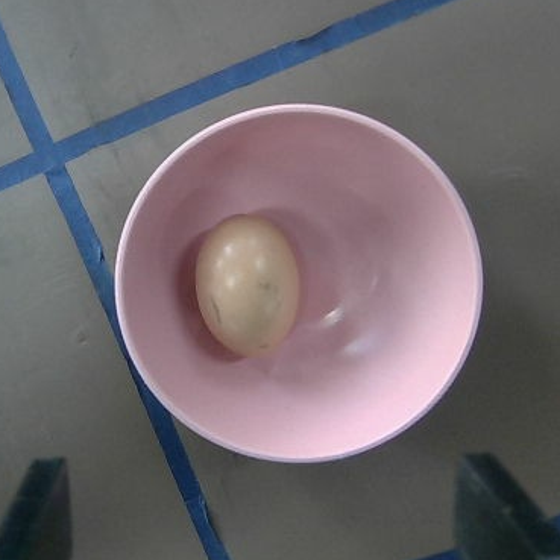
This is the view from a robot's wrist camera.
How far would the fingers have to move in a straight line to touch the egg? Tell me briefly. Something like 124 mm.
